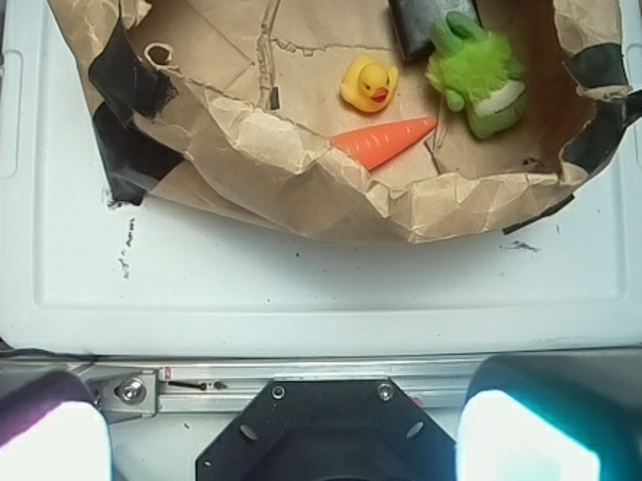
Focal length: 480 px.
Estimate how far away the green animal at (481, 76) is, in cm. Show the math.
Actual size ≈ 7.5 cm
Edges: (437, 20), (517, 122)
Apparent size = √((517 - 437)² + (122 - 20)²) = 130 px
Distance from the camera = focal length × actual size / apparent size = 480 × 7.5 / 130 = 27.7 cm
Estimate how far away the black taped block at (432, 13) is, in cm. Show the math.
Actual size ≈ 4.6 cm
Edges: (394, 25), (472, 2)
Apparent size = √((472 - 394)² + (25 - 2)²) = 81 px
Distance from the camera = focal length × actual size / apparent size = 480 × 4.6 / 81 = 27.3 cm
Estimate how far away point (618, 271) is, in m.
0.286
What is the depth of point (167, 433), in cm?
28.6
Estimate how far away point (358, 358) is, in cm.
28.5
